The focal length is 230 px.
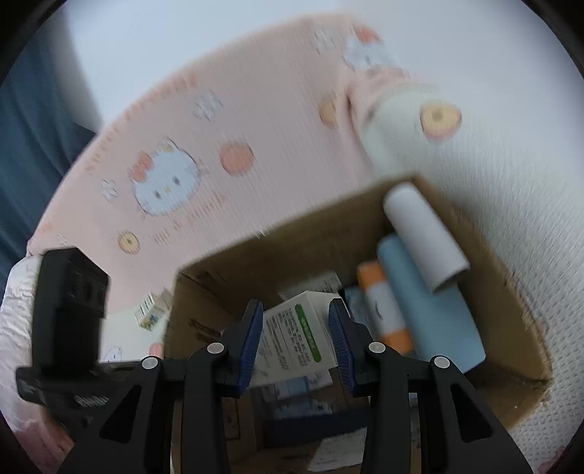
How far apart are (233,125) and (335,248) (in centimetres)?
29.7

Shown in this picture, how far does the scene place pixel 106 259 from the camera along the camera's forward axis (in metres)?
0.461

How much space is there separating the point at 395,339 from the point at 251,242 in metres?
0.179

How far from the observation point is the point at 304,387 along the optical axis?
25.2 cm

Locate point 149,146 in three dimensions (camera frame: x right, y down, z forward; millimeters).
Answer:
(-297, -206, 368)

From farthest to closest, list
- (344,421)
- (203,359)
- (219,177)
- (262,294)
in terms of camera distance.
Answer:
(219,177)
(262,294)
(344,421)
(203,359)

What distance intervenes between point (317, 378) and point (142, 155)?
1.698ft

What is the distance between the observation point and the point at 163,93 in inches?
12.83

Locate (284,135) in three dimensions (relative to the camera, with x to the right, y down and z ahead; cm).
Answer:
(-1.2, -19.8, 37.3)

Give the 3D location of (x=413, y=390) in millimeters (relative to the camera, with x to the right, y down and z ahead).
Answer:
(46, 55, 62)

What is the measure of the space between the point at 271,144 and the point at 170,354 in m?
0.364

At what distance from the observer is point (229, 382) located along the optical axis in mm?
69

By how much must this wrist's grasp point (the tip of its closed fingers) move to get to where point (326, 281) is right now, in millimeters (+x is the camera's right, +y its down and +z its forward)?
(46, 13, 163)

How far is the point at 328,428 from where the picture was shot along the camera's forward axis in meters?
0.199

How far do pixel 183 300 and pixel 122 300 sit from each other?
0.485 m

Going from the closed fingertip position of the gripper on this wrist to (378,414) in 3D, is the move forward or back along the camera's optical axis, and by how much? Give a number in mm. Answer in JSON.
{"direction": "back", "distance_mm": 82}

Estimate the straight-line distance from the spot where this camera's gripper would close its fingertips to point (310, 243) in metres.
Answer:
0.133

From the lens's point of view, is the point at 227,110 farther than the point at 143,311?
No

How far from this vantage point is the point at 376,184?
0.220 metres

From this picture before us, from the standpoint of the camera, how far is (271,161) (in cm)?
39.4

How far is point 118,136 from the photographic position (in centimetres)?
34.4

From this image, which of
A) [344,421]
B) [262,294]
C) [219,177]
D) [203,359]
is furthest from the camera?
[219,177]

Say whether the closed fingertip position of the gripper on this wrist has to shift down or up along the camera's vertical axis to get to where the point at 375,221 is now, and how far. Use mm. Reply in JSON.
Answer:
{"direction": "up", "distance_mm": 63}

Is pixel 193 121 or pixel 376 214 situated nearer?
pixel 376 214

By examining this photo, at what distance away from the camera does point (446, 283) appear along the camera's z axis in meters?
0.154

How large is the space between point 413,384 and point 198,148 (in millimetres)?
459

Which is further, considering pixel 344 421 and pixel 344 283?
pixel 344 283
